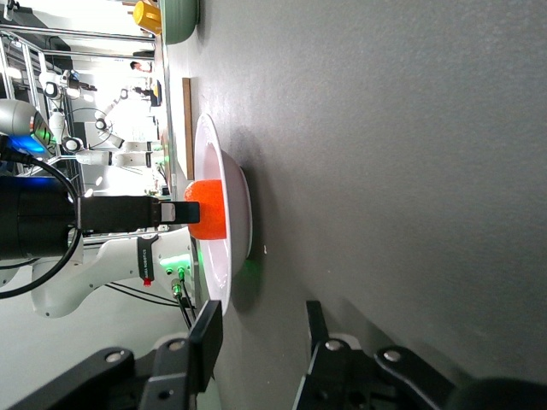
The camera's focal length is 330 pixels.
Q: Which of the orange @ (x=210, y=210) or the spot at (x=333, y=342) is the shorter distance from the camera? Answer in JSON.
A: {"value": "spot at (x=333, y=342)"}
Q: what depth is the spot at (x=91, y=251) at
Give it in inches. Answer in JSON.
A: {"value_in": 33.6}
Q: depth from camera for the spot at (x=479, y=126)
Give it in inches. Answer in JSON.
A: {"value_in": 3.7}
